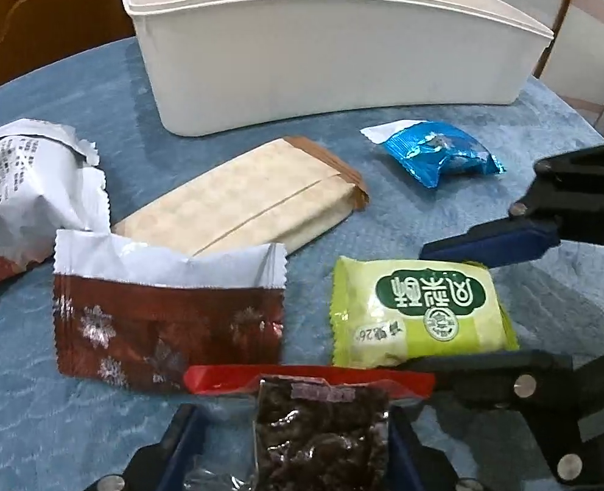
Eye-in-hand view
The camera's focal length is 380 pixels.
Query: Which is closer to the camera if you compare the spot at pixel (x=112, y=139) and the spot at pixel (x=181, y=293)?
Result: spot at pixel (x=181, y=293)
Query: Which is closer to the camera if you compare the spot at pixel (x=252, y=319) and the spot at pixel (x=362, y=237)?
Result: spot at pixel (x=252, y=319)
Query: Which is closer to the camera if you compare the spot at pixel (x=477, y=256) and the spot at pixel (x=126, y=483)?
Result: spot at pixel (x=126, y=483)
Query: How far off is the spot at pixel (x=425, y=477) from whoever took this picture? I need it in centimetres. Number only.
Result: 7.3
